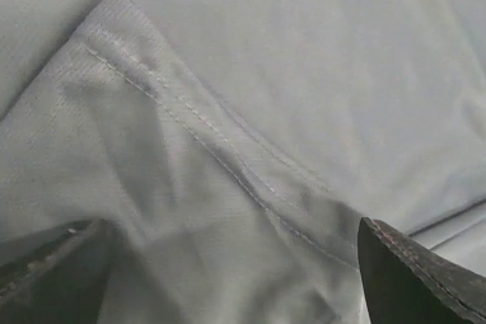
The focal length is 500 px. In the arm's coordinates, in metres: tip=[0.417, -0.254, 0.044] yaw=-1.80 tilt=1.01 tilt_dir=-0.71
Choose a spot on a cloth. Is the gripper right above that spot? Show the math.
Cloth: pixel (409, 46)
Where the gripper would land: (190, 220)
Offset right in the picture ≈ 0.114 m
Offset up in the picture ≈ 0.073 m
Picture right, in the arm's axes = (cos(yaw), sin(yaw)) = (cos(-1.80), sin(-1.80)) = (-0.227, -0.974)
Picture up, in the arm's axes = (-sin(yaw), cos(yaw)) = (0.974, -0.227)
Move = offset right × picture right + offset up × picture up = 0.114 × (-0.227, -0.974) + 0.073 × (0.974, -0.227) = (0.045, -0.128) m
Goal = tip + move = (0.417, -0.254) + (0.045, -0.128) = (0.462, -0.382) m
Length of the move = √(0.045² + (-0.128)²) = 0.136 m
Lined up (within 0.02 m)? 0.136 ≥ 0.02, so no
